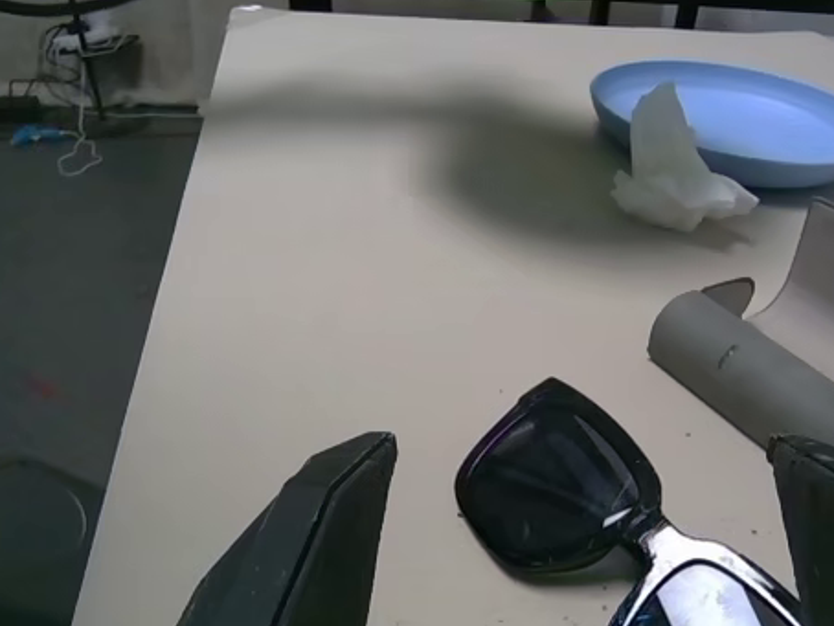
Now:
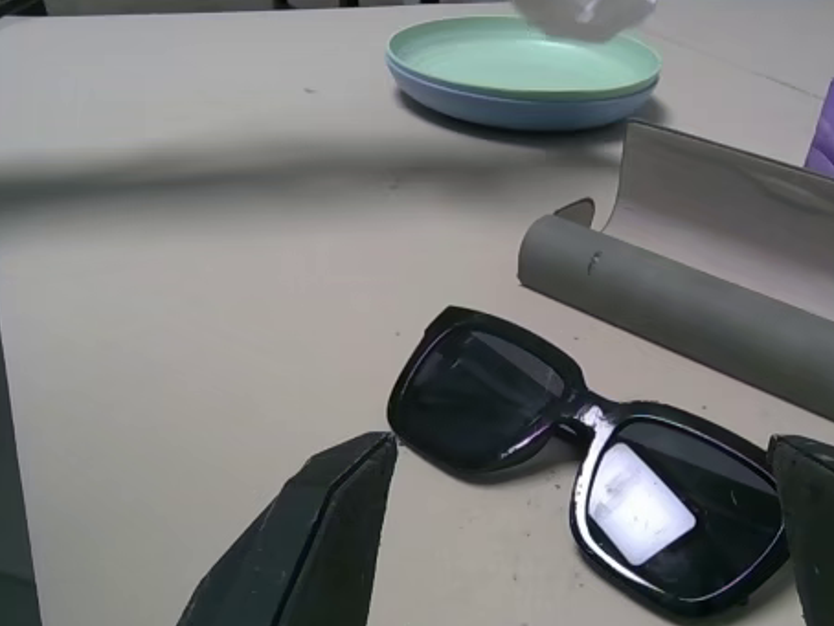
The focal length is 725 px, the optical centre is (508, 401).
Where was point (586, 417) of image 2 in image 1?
[650, 544]
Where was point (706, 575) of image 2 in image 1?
out of view
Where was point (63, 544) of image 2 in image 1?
[122, 543]
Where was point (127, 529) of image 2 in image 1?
[180, 543]
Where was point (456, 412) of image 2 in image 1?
[523, 497]
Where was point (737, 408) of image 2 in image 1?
out of view
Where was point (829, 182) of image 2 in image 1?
out of view
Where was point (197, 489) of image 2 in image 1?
[254, 517]
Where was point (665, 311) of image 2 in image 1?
[794, 429]
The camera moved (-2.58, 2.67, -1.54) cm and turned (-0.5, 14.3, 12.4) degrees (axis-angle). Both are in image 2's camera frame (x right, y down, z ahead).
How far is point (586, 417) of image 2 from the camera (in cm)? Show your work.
Match in image 1: (650, 544)
Lens distortion: small
Corrected for the turn = (650, 544) rotated by (0.5, -14.3, -12.4) degrees = (495, 521)
Shift in y = 521 - 417 = 104 px
Pixels from centre = 521 - 401 = 120 px
Depth = (focal length * move down - pixels from centre * move ahead) / shift = (725 * 2.67 - 120 * (-1.54)) / 104 = (1935.75 - (-184.8)) / 104 = 2120.55 / 104 = 20.4 cm
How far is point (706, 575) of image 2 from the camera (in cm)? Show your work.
Match in image 1: out of view, so can't triangulate
Estimated depth: about 18.1 cm
